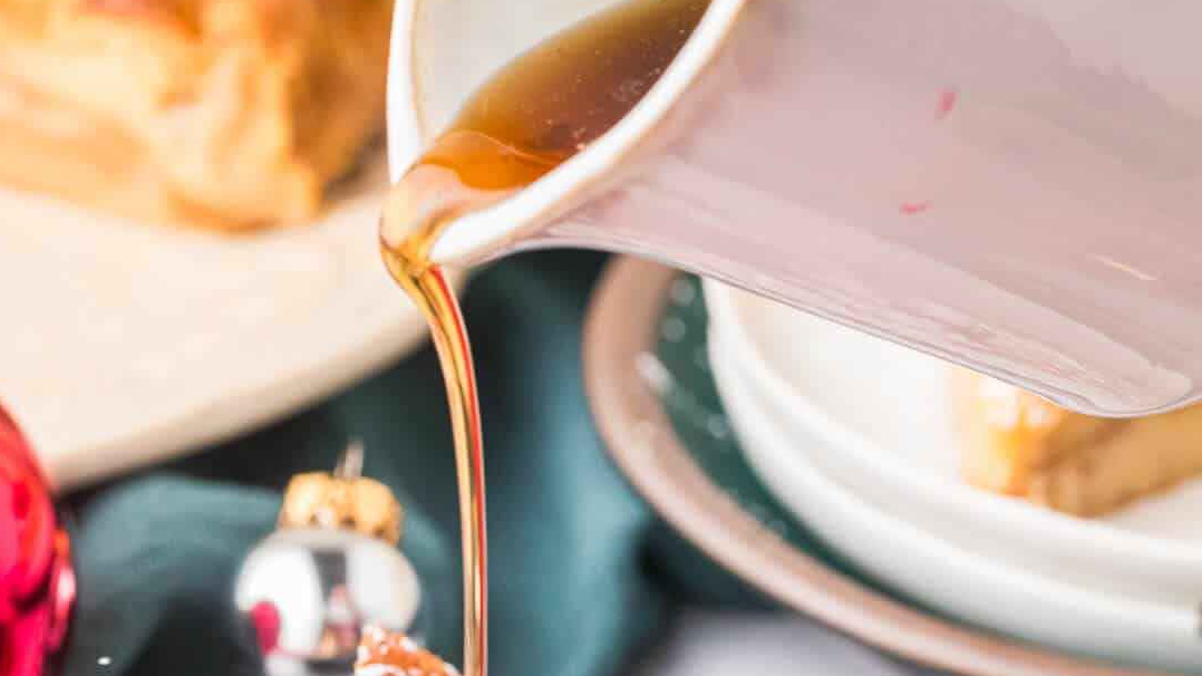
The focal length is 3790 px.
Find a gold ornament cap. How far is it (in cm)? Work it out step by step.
Location: (342, 501)
Edge pixels: (283, 495), (403, 511)
Size in the image = sqrt((403 - 283)**2 + (511 - 495)**2) = 121 px
True size ~ 1.6 cm
Distance from the camera = focal length * true size / size in the image = 3790 * 1.6 / 121 = 50.1 cm
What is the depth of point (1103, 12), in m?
0.33
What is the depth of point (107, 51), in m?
0.61
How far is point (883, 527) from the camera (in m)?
0.51
